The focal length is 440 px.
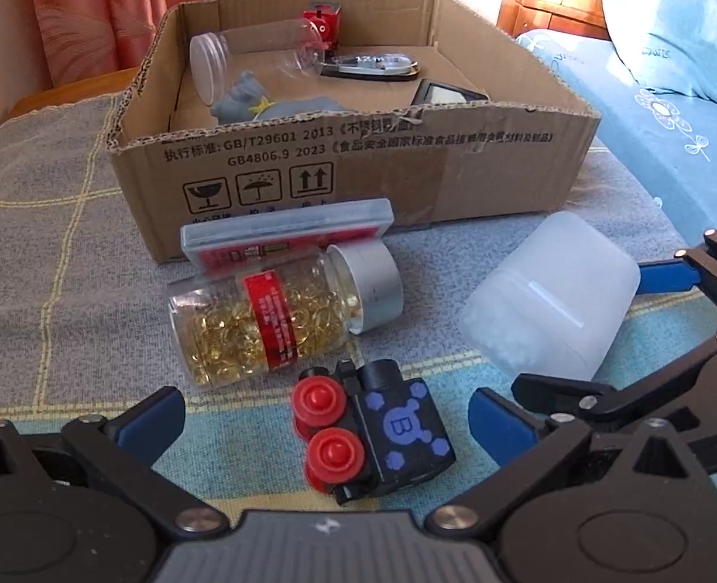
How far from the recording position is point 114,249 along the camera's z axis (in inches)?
8.50

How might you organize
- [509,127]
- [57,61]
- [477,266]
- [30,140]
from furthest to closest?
[57,61] > [30,140] > [477,266] > [509,127]

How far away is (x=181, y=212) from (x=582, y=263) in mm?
185

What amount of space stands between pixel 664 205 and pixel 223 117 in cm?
67.9

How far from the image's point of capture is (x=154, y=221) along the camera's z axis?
185mm

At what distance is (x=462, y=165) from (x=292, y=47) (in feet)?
0.582

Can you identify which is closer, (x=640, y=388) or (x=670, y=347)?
(x=640, y=388)

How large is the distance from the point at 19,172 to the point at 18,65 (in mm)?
232

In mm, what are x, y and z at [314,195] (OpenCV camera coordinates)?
(-21, -45, 200)

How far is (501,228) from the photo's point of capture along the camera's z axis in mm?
247

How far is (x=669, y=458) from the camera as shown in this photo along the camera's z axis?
71mm

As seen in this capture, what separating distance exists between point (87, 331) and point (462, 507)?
190 millimetres

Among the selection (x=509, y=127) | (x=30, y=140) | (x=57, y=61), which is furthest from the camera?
(x=57, y=61)

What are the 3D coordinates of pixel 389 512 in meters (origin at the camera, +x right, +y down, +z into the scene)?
(0.005, 0.034, 0.061)

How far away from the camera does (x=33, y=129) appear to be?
0.278 metres

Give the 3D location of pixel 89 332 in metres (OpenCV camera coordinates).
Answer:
(-0.130, 0.020, 0.181)

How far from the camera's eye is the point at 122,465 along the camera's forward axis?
0.229 ft

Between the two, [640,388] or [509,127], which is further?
[509,127]

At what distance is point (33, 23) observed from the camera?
0.338 metres

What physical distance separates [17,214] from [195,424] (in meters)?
0.196

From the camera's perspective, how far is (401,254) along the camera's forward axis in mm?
230

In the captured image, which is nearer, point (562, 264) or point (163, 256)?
point (562, 264)

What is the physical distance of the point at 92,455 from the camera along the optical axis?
0.071m
